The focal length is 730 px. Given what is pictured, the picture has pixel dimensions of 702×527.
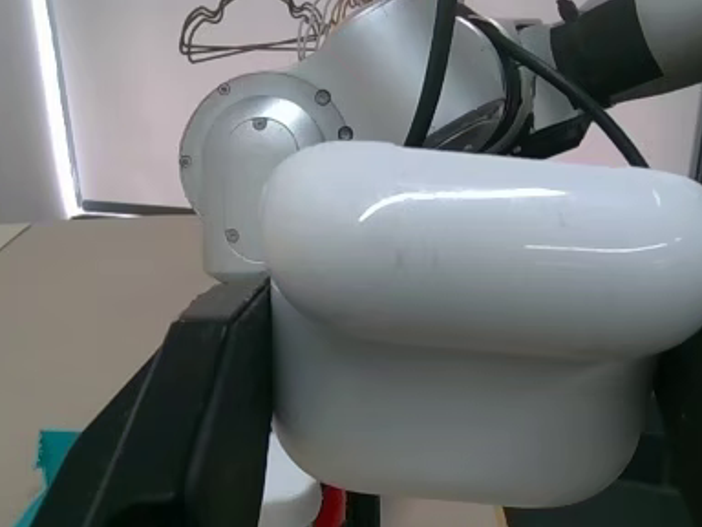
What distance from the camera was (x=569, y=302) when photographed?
74mm

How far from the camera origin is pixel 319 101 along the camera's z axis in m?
0.255

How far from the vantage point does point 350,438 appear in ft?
0.305

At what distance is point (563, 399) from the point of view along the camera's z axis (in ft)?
0.286

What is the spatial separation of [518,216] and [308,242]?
22mm

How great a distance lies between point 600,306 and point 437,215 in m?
0.019

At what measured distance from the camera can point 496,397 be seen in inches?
3.47

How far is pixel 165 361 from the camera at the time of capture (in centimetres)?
7.7

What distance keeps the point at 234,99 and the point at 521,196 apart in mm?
191

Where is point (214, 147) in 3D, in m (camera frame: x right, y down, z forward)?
(-0.046, -0.040, 0.249)

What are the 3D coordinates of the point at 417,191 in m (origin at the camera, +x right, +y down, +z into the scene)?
(0.007, -0.008, 0.077)

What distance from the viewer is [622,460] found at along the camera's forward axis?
9.2 cm

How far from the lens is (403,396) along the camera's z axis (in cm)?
8.9

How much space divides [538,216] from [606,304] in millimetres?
11

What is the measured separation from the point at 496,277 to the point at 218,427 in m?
0.031

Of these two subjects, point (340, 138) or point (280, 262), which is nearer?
point (280, 262)

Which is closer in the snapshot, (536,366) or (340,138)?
(536,366)

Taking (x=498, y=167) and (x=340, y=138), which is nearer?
(x=498, y=167)

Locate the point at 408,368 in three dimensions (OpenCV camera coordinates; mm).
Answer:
(7, 13, 88)

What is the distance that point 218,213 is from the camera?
0.824ft
